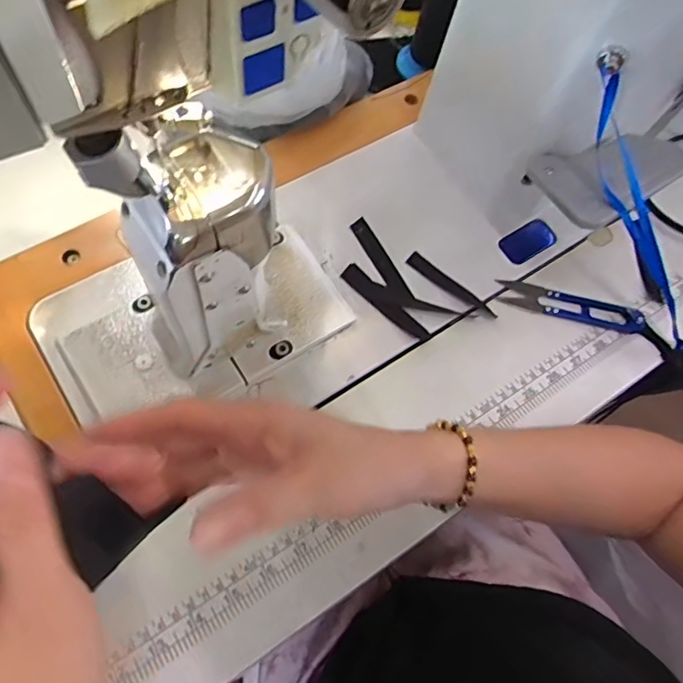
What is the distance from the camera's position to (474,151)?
0.452 metres

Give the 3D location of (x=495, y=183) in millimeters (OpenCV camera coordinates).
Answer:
(132, -135, 459)

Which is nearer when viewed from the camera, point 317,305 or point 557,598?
point 317,305

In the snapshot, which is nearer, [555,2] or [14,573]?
[14,573]

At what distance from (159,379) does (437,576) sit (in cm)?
33.9

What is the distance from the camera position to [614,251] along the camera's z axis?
49.6cm

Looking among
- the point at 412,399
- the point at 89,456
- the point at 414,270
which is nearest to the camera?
the point at 89,456

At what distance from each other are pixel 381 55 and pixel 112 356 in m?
0.449

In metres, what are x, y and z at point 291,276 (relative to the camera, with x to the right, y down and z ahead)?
(-0.040, -0.052, 0.428)

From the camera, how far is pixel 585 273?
498 millimetres

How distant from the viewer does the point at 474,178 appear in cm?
47.0

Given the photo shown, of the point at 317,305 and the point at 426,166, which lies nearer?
the point at 317,305

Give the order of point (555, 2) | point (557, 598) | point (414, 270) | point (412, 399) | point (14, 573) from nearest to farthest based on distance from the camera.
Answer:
point (14, 573)
point (555, 2)
point (412, 399)
point (414, 270)
point (557, 598)

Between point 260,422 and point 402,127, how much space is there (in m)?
0.398

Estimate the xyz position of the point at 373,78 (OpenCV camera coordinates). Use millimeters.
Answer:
(35, -290, 589)

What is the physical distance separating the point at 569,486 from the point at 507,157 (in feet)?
0.855

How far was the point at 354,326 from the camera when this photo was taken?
429mm

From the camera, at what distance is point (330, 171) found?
18.84 inches

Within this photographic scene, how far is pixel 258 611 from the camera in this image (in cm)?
34.2

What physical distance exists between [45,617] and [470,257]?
0.397 m

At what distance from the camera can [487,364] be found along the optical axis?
42.4 centimetres

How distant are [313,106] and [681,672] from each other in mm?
793

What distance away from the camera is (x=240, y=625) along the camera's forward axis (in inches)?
13.29
